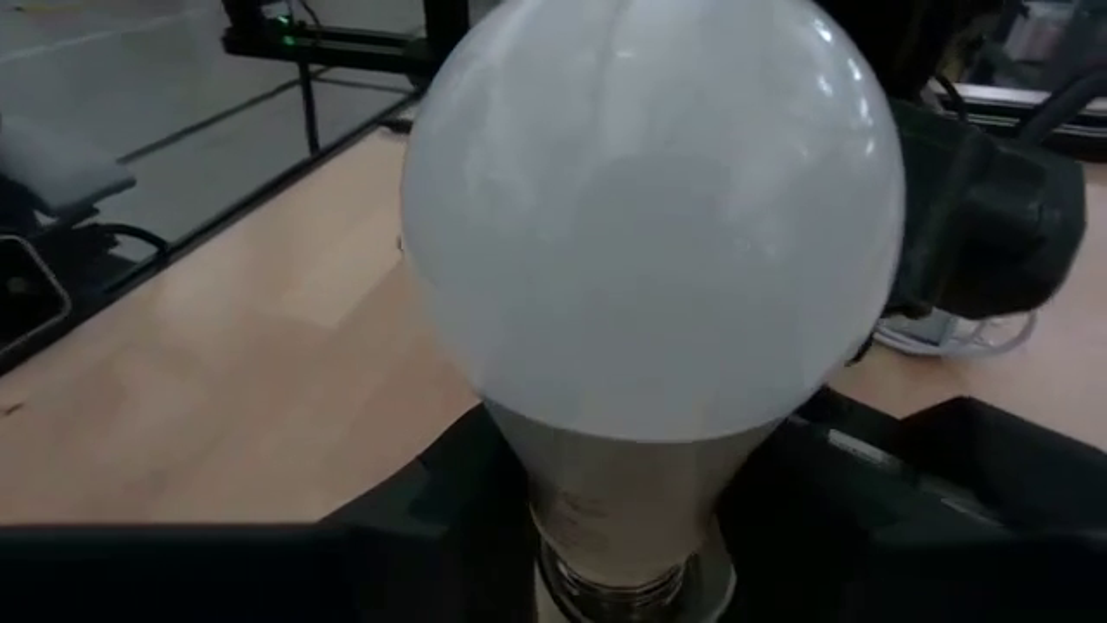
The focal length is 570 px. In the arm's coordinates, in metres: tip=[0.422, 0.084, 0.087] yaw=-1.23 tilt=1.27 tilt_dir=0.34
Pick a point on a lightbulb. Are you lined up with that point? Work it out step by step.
Lightbulb: pixel (654, 165)
Where the gripper would land if lowered straight down: below the picture
Gap right in the picture ≈ -0.003 m
Gap up in the picture ≈ -0.027 m (measured parallel to the ground, though from here the point appears above the landing spot)
Picture right, in the arm's axes = (cos(yaw), sin(yaw)) = (cos(-1.23), sin(-1.23)) = (0.334, -0.942)
Picture up, in the arm's axes = (-sin(yaw), cos(yaw)) = (0.942, 0.334)
Move = gap right * picture right + gap up * picture up = -0.003 * (0.334, -0.942) + (-0.027) * (0.942, 0.334) = (-0.026, -0.006) m
New position = tip + move = (0.422, 0.084) + (-0.026, -0.006) = (0.396, 0.078) m
Distance to move = sqrt((-0.026)^2 + (-0.006)^2) = 0.027 m
Lined up (within 0.02 m)? 0.027 >= 0.02, so no
